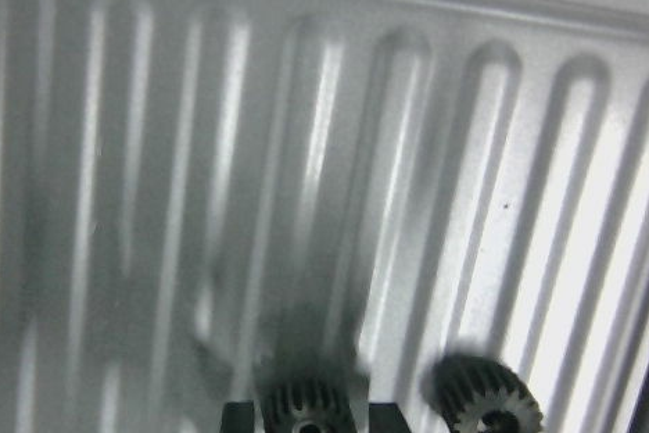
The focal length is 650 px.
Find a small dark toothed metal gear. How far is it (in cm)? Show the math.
Position in the image: (490, 411)
Edge pixels: (448, 425), (524, 386)
Apparent size = √((524 - 448)² + (425 - 386)²) = 85 px
True size ≈ 2.0 cm
Distance = focal length · true size / apparent size = 650 · 2.0 / 85 = 15.3 cm
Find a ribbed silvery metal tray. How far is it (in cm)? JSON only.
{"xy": [179, 121], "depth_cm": 14.2}
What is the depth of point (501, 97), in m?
0.14
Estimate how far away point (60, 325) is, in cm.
15.3
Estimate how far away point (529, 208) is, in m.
0.15
